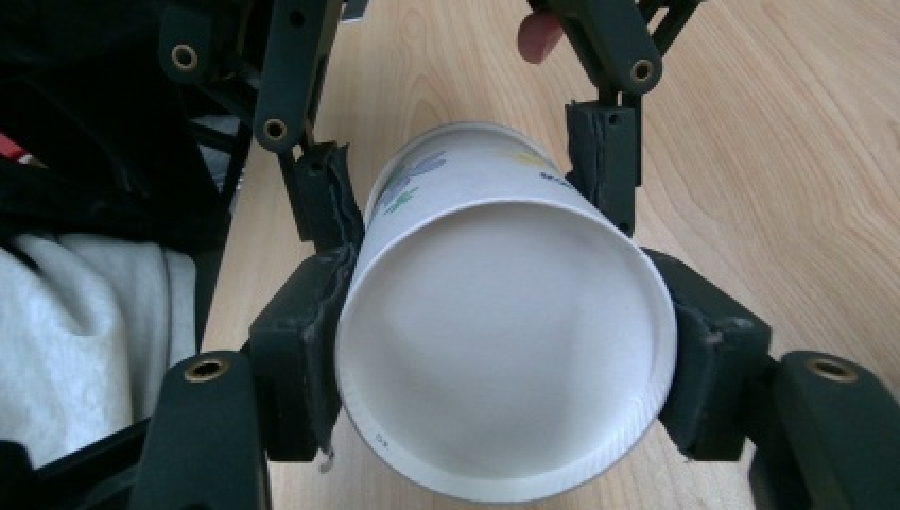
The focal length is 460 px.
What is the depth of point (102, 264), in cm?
28.3
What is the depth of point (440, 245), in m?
0.069
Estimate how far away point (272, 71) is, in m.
0.101
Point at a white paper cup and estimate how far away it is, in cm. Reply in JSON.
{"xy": [508, 326], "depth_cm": 7.3}
